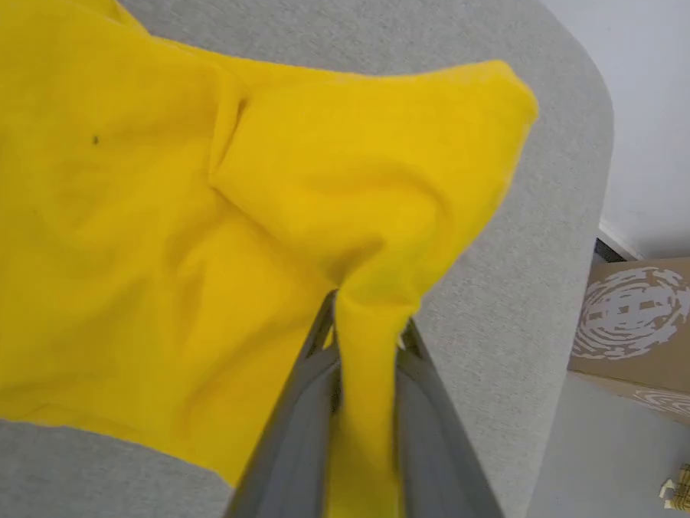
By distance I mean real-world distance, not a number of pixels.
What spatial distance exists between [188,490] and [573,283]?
0.852 ft

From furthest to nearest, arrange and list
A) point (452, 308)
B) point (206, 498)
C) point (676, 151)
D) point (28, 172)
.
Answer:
point (676, 151) > point (452, 308) > point (206, 498) > point (28, 172)

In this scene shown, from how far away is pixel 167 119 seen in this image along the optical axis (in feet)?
0.46

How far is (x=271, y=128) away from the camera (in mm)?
123

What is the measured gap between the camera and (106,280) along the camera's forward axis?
5.06 inches

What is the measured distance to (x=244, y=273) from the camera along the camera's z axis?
143 mm

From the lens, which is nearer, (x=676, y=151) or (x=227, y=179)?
(x=227, y=179)

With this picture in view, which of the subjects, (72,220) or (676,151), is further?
(676,151)

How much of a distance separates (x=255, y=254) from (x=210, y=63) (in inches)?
2.85

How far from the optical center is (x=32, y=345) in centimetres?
12.0

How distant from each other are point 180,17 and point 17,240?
112 millimetres

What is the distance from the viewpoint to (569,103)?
0.28 metres

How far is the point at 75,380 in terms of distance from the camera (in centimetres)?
12.9

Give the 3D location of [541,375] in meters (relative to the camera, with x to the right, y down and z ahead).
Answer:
(0.128, 0.077, 0.241)

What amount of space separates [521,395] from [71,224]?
248mm

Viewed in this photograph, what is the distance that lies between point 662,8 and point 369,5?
0.36 metres

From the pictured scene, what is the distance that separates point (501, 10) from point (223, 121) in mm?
242

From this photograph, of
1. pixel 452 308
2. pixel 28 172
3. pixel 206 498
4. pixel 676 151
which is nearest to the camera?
pixel 28 172

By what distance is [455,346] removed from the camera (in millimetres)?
211

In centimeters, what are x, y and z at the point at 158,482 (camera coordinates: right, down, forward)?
(-7.6, 9.1, 15.6)

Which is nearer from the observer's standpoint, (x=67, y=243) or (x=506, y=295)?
(x=67, y=243)

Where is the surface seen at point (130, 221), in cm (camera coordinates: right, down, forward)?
(-7.4, -1.3, 13.4)

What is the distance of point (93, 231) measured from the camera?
0.13 metres
